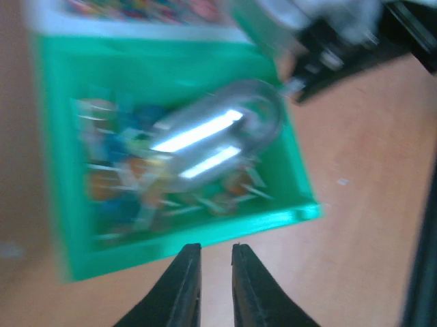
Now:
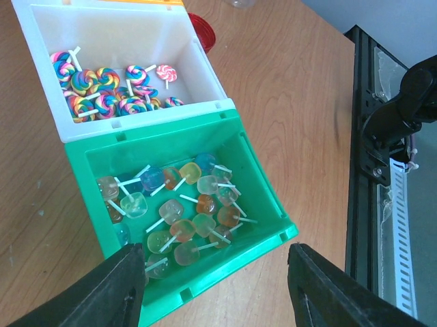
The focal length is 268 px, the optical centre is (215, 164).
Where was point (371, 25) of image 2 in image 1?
out of view
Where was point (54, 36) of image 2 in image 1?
out of view
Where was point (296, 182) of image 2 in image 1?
[370, 157]
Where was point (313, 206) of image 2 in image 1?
[385, 186]
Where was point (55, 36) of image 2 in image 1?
out of view
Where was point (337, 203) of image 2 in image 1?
[413, 189]
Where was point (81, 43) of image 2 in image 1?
out of view
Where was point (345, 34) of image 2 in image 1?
out of view
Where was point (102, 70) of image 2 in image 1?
out of view
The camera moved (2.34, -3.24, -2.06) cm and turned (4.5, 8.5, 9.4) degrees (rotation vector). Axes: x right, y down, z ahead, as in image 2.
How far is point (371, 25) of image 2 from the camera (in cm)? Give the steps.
In image 1: out of view, so can't triangulate
Estimated depth ≈ 61.9 cm
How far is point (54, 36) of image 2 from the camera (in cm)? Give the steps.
In image 1: out of view, so can't triangulate
Estimated depth ≈ 22.1 cm
